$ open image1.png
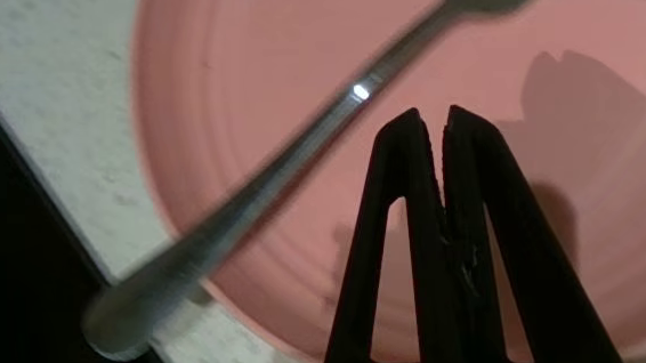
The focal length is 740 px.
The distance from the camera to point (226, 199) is 22 centimeters.
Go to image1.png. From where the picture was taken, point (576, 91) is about 19 centimeters away.
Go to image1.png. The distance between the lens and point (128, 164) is 26 centimeters.
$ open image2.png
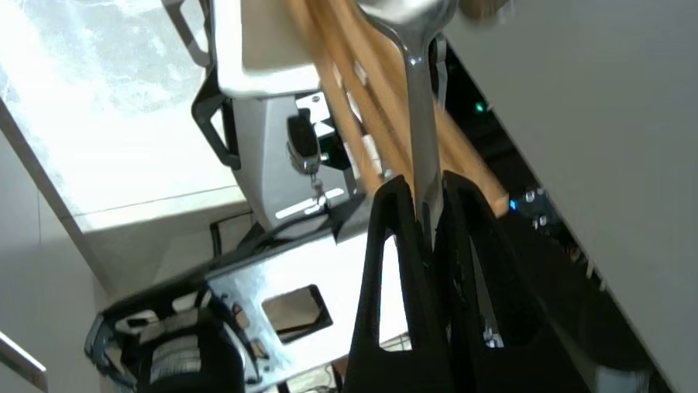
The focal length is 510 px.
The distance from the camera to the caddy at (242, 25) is 20 centimeters.
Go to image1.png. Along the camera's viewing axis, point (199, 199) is 22 centimeters out.
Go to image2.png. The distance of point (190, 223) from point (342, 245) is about 81 centimeters.
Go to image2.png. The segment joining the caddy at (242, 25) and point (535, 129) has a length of 13 centimeters.
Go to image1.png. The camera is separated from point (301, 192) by 22 centimeters.
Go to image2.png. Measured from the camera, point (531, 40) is 21 centimeters away.
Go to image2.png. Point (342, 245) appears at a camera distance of 44 centimeters.
